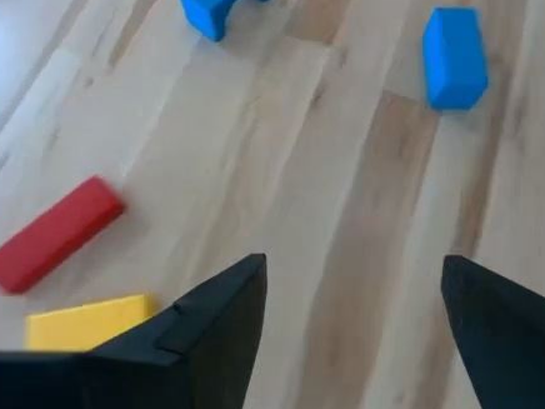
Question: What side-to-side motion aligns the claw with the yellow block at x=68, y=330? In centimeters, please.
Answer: 14.6 cm left

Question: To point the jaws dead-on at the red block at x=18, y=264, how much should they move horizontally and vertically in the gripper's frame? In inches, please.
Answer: 7.1 in left, 2.0 in down

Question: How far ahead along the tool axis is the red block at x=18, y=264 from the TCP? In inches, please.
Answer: 3.9 in

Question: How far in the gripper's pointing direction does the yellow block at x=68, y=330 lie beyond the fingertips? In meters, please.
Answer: 0.080 m

